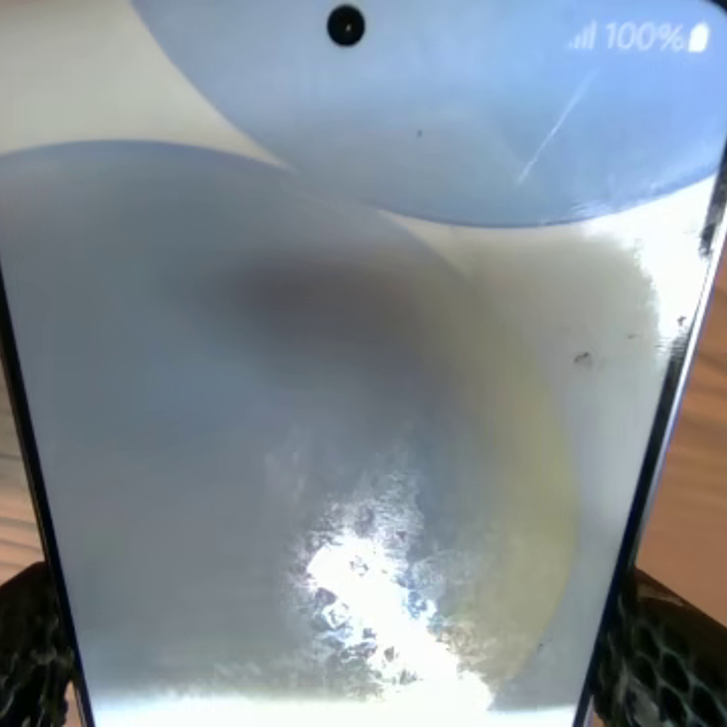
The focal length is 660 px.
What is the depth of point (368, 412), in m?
0.074
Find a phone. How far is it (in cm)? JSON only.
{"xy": [354, 215], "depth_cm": 6.6}
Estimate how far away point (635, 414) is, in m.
0.075
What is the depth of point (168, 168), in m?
0.064
